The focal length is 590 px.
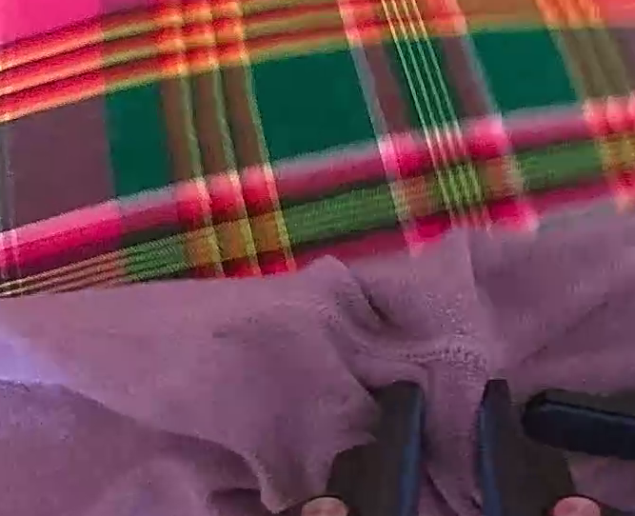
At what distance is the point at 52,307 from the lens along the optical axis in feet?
0.451

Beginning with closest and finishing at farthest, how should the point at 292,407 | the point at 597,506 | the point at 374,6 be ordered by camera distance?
the point at 597,506
the point at 292,407
the point at 374,6

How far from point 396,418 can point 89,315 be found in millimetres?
78

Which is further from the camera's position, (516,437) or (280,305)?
(280,305)

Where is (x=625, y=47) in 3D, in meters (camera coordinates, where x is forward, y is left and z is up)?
(0.193, -0.117, 0.083)

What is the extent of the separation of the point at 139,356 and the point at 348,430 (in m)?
0.050

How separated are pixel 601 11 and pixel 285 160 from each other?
0.458 feet

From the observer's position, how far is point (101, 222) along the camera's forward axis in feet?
0.543

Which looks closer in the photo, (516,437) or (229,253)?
(516,437)

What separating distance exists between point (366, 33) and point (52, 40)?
10.9 cm

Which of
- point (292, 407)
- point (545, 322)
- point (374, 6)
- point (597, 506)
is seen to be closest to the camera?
point (597, 506)

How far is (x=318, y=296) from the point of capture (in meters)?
0.131

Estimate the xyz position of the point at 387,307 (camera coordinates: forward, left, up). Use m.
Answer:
(0.135, -0.016, -0.011)

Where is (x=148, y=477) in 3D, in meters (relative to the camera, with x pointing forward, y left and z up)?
(0.135, 0.044, -0.054)

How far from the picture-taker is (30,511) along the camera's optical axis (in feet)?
0.443

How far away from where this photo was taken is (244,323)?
0.128 meters

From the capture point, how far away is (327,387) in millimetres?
126

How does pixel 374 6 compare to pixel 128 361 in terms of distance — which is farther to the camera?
pixel 374 6

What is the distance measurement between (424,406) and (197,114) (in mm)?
110

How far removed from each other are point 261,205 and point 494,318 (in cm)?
7.4

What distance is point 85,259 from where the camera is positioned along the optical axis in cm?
16.3

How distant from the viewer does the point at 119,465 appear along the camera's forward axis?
137 millimetres

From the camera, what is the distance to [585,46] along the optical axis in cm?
19.1
